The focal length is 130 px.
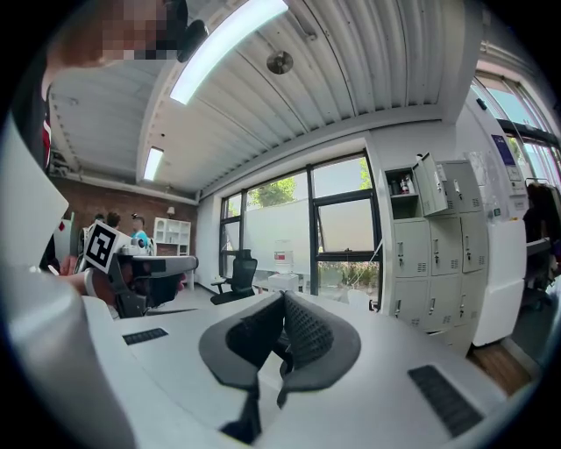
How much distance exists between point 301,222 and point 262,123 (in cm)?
177.8

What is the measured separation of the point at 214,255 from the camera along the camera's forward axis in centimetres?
347.3

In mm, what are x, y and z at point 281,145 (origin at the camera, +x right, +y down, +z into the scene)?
(15, -1510, 2223)

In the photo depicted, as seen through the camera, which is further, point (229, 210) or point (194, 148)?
point (229, 210)

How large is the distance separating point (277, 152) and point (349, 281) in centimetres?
254.6

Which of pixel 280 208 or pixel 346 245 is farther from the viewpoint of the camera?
pixel 280 208

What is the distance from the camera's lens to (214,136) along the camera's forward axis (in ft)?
6.273

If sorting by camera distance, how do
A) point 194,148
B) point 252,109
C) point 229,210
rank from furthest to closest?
point 229,210, point 194,148, point 252,109

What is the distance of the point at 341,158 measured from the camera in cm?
203.1

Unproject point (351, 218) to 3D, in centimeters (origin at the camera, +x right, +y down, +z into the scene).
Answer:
(110.9, -13.0, 196.1)

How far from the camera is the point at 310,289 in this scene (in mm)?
2125

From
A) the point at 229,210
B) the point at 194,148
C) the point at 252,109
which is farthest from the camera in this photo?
the point at 229,210

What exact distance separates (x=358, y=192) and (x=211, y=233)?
3.606m

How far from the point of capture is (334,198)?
204.6 centimetres

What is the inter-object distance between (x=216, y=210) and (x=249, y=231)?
1410mm

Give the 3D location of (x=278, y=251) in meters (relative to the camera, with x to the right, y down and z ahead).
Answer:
(-0.038, 0.338, 1.827)

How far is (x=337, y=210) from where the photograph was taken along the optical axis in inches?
81.65

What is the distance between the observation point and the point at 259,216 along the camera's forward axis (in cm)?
298.2

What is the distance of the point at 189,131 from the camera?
1.718 m

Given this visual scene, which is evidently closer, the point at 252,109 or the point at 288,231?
the point at 252,109

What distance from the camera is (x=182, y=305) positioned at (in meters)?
2.234

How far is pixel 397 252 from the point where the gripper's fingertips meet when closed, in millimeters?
1217

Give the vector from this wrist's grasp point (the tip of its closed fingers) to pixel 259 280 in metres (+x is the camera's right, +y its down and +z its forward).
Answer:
(-0.488, 1.145, 2.744)

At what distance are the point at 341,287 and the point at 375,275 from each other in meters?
0.568

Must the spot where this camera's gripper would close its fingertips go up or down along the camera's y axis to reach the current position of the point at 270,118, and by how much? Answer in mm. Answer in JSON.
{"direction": "up", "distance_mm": 1679}

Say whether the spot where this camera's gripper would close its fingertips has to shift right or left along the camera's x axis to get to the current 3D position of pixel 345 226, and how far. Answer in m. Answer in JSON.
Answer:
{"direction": "right", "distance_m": 1.045}

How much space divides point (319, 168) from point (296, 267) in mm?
1875
